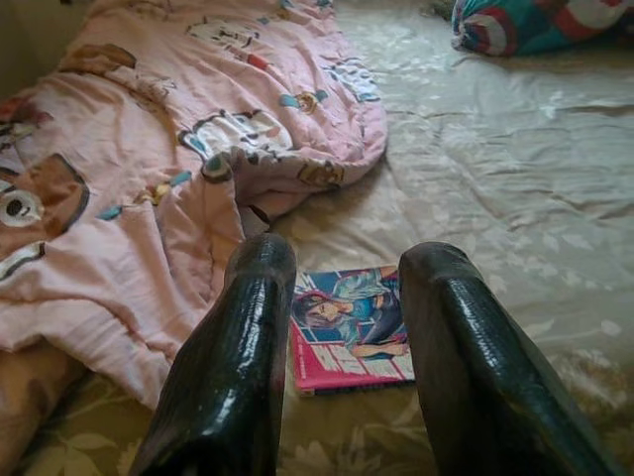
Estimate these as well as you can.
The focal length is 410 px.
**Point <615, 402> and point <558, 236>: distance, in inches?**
About 9.3 in

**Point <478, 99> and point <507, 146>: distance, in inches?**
About 7.2 in

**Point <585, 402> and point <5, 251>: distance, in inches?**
About 26.9 in

